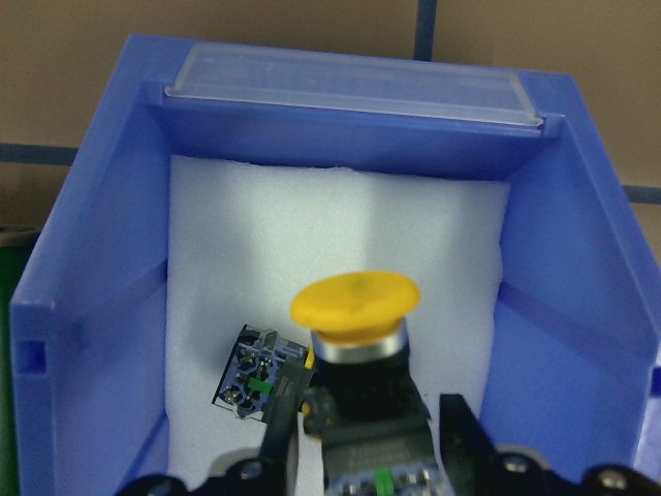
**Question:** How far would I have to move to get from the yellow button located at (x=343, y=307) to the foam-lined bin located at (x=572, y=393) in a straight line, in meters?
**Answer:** ~0.108 meters

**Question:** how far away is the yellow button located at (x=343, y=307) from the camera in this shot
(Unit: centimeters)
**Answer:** ~14.8 centimeters

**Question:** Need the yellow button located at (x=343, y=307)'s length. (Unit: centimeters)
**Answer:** ~4.2 centimeters

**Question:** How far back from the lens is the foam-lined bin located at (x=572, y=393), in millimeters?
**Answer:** ~189 millimeters

